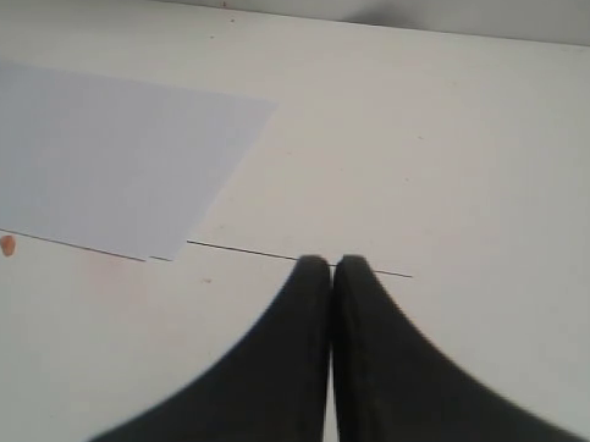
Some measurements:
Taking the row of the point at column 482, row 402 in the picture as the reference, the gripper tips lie above it.
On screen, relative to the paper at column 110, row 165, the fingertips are lower.
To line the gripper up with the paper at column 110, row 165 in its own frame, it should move 158 mm to the left and 87 mm down.
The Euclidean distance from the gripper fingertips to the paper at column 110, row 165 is 374 mm.
